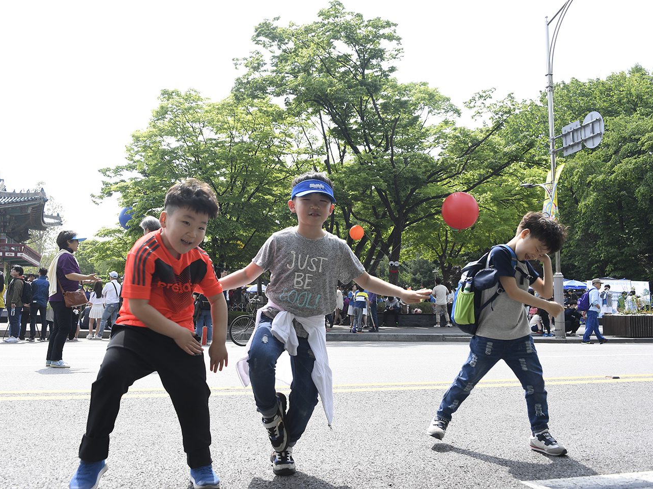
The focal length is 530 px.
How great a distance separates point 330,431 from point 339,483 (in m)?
1.06

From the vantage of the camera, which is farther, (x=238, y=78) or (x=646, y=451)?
(x=238, y=78)

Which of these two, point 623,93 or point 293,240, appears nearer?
point 293,240

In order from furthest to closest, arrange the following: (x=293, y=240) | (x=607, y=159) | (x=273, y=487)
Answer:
(x=607, y=159) > (x=293, y=240) > (x=273, y=487)

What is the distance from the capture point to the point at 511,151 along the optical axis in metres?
20.8

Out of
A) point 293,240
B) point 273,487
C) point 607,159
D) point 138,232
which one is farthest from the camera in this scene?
point 607,159

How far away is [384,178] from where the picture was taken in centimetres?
1999

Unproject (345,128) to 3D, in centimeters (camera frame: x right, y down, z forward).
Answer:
(76, -473, 2171)

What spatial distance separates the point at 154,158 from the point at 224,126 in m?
2.97

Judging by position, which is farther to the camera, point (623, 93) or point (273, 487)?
point (623, 93)

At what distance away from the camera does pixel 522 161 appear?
21669mm

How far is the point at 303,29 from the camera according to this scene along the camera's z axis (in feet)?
69.6

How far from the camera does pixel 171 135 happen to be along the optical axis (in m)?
20.4

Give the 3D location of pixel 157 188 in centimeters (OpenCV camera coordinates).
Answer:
(-630, -209, 1975)

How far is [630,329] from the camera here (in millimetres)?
16972

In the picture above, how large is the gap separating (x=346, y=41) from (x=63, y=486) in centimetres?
2071

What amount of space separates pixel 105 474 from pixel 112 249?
23.4 metres

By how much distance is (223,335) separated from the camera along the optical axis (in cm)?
265

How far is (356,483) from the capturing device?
2737 mm

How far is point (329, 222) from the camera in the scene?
80.1 feet

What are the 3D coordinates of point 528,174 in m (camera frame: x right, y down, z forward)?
(9.80, -3.39, 26.12)

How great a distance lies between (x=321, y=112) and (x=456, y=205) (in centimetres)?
982

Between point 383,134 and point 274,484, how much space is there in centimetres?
2003
